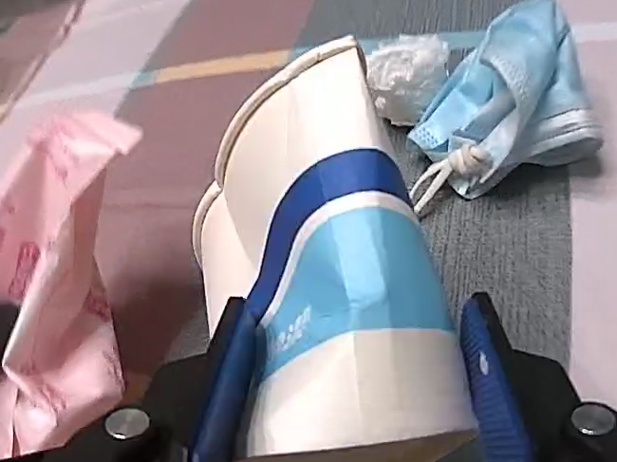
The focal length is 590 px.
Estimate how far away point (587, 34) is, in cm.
28.1
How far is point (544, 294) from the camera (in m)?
0.196
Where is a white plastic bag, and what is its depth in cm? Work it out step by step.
Pixel: (406, 70)
Edge pixels: (408, 36), (408, 124)
Size in the image = 124 - 36 = 88 px
Real size: about 3.9 cm
Depth = focal length * real size / size in the image = 590 * 3.9 / 88 = 26.1 cm
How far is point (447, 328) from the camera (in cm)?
10.3
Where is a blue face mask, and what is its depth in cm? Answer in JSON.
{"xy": [512, 105], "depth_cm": 20.3}
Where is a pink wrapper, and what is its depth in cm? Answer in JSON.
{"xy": [37, 233], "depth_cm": 17.7}
